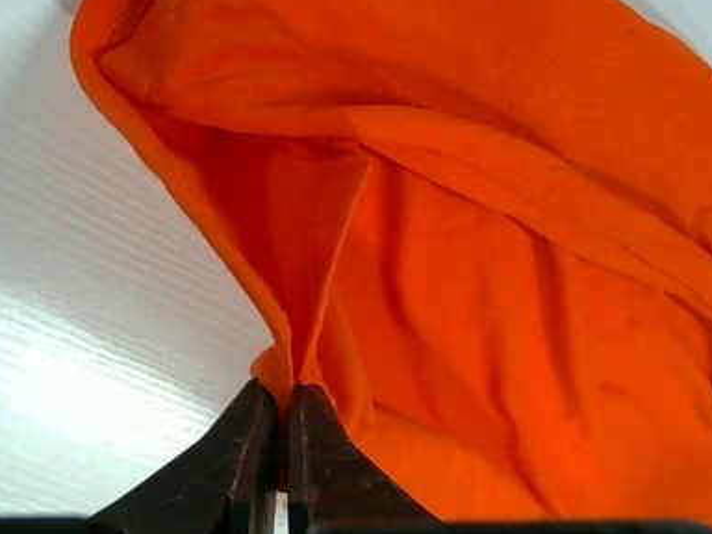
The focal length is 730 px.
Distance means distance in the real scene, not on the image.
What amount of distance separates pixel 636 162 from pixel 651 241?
40 mm

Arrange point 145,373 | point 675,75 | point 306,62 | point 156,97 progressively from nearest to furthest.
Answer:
point 156,97 → point 306,62 → point 145,373 → point 675,75

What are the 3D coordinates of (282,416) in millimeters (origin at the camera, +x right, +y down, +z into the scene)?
(-14, 28, 133)

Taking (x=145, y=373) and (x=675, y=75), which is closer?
(x=145, y=373)

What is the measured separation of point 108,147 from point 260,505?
0.179 m

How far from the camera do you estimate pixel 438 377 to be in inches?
13.72

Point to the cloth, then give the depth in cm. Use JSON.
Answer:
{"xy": [494, 195], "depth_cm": 31.5}

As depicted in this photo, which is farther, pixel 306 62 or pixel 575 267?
pixel 575 267

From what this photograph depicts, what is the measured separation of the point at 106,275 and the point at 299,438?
0.177 metres

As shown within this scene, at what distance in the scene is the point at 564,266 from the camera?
0.360 metres

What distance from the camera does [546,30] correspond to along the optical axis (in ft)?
0.986

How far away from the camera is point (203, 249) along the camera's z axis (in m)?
0.276

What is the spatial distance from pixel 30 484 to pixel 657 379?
0.339 metres

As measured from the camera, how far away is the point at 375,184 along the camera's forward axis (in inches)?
11.67

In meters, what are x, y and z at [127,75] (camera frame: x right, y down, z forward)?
(-0.073, -0.061, 0.232)

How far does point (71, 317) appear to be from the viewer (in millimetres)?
262

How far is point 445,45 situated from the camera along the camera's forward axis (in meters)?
0.286

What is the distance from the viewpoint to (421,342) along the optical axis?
33.7cm
